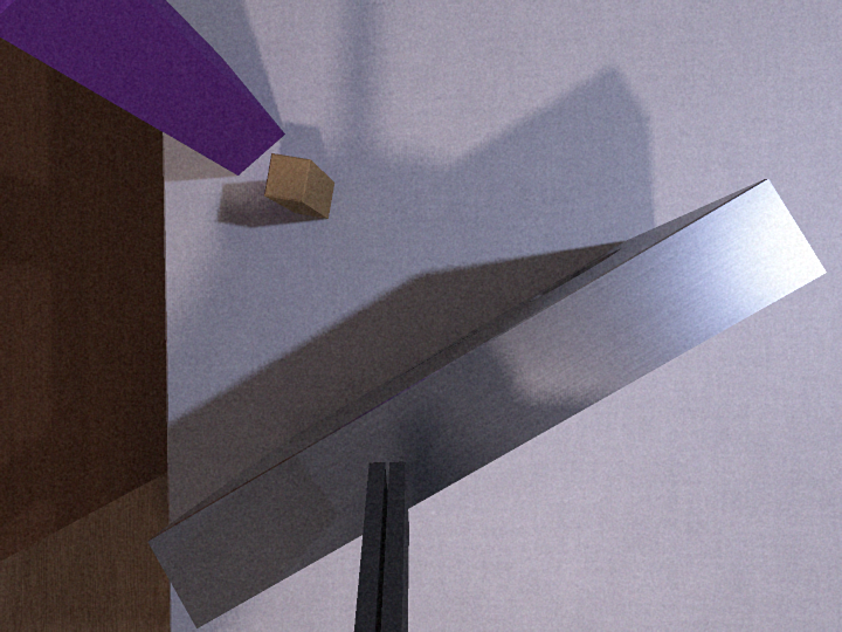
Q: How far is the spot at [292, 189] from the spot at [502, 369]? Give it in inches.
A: 5.9 in
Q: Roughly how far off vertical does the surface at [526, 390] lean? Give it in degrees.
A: 90°
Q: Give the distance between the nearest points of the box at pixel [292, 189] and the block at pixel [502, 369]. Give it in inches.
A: 3.6 in
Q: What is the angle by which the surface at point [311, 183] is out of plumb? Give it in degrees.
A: 1°
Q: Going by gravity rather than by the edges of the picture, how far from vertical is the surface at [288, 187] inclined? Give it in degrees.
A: 90°
